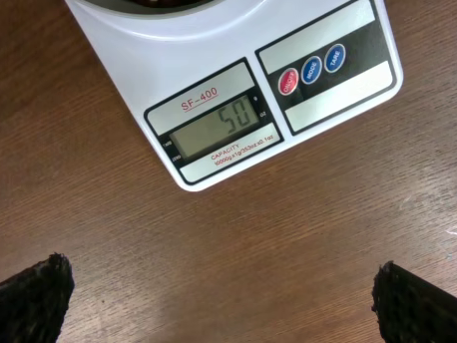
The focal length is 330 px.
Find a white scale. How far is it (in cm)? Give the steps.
Location: (242, 72)
Endpoints: (117, 87), (399, 87)
Apparent span = 399 - 117 = 282 px
True span ~ 16.5 cm
Depth = focal length * true span / apparent span = 330 * 16.5 / 282 = 19.3 cm
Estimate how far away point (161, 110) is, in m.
0.191
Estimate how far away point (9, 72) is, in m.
0.207
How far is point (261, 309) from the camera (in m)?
0.253
